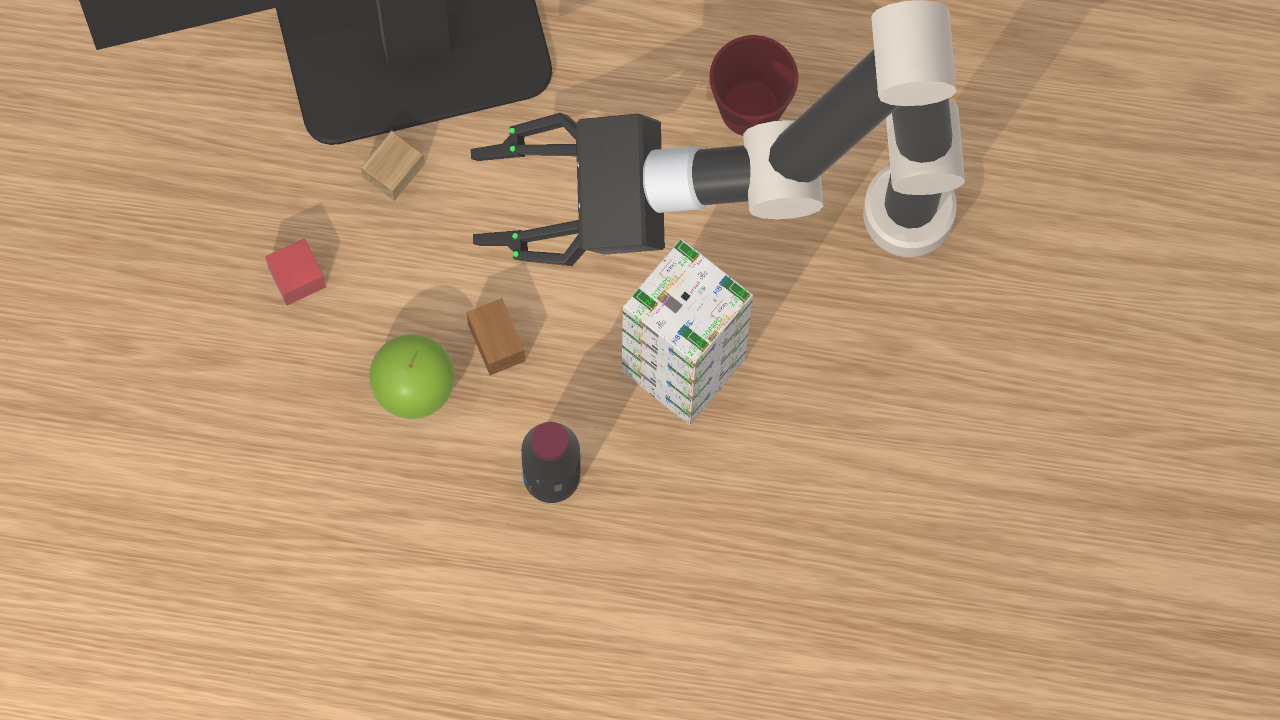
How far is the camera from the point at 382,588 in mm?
3577

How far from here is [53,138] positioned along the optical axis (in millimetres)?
3675

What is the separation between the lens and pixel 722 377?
358.9cm

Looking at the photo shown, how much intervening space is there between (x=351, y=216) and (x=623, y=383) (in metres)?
0.276

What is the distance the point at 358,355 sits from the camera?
3629 millimetres

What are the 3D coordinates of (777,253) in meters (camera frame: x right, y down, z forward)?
(0.118, -0.091, 3.655)

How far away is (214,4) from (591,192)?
0.350 metres

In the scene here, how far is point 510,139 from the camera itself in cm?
351.4

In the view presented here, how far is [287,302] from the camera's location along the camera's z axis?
3.631 meters

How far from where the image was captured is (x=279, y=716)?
3549mm

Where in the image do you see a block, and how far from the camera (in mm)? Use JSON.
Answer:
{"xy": [392, 165], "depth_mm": 3639}

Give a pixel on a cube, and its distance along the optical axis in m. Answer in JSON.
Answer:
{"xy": [295, 271], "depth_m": 3.608}

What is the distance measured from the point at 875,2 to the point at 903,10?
49.2 centimetres

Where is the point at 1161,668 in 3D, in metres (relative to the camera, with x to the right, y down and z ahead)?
(0.436, 0.258, 3.567)

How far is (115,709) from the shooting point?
11.643 ft

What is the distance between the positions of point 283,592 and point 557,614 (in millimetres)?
231
